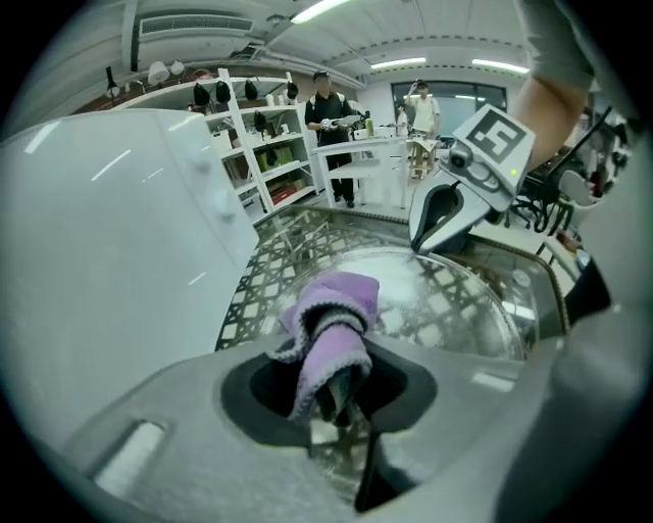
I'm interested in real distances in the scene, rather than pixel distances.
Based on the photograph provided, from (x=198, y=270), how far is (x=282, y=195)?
227.7cm

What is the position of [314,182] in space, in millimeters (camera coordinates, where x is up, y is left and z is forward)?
(1218, 181, 2377)

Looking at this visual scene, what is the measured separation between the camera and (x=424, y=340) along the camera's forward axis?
125 millimetres

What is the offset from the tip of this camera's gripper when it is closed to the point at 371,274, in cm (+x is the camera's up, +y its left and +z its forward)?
(2.9, -5.5, 9.4)

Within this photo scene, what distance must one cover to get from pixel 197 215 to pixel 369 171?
114.5 centimetres

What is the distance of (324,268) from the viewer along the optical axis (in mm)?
224

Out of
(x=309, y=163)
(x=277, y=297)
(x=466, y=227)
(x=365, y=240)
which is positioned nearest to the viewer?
(x=466, y=227)

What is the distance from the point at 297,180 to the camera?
2.334m

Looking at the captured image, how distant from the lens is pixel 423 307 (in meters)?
0.152

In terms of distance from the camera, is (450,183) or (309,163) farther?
(309,163)

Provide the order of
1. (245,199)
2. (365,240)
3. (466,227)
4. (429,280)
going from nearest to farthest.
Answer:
(466,227), (429,280), (365,240), (245,199)

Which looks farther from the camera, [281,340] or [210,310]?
[210,310]

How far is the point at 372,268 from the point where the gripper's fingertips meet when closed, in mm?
121

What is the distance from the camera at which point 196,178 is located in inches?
5.64

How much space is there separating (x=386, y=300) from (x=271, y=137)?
93.88 inches

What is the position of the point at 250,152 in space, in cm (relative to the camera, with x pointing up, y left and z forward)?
(118.4, 85.7, 145.7)

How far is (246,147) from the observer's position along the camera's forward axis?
139.4cm

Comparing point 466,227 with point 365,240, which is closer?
point 466,227

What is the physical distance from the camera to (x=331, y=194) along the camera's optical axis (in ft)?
4.364

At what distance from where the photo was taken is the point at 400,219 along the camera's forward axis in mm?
274

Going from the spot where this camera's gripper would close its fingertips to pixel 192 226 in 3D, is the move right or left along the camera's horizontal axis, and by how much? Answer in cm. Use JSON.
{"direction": "left", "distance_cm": 15.4}

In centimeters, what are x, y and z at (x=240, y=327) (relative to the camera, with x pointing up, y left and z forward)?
(-9.6, 11.6, 18.2)

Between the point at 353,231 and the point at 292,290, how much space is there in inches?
6.55

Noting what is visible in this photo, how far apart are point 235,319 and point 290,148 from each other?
262.8cm

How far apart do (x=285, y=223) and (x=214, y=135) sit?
5.336 feet

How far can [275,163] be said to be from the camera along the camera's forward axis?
189.3 centimetres

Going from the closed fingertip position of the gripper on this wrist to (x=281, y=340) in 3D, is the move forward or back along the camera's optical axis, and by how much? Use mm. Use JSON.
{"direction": "back", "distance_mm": 26}
